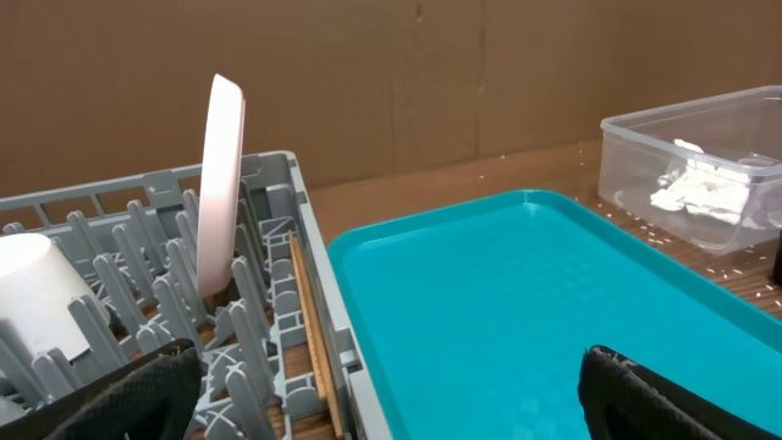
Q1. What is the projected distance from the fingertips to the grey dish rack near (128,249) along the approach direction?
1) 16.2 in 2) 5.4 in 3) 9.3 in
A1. 3

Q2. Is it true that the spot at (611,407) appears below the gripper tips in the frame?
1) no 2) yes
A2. 2

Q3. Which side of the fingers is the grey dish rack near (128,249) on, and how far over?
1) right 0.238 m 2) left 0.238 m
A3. 2

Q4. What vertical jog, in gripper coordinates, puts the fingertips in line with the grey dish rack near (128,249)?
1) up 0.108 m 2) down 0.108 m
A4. 2

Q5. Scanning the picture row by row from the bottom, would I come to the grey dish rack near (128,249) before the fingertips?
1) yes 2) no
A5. 2

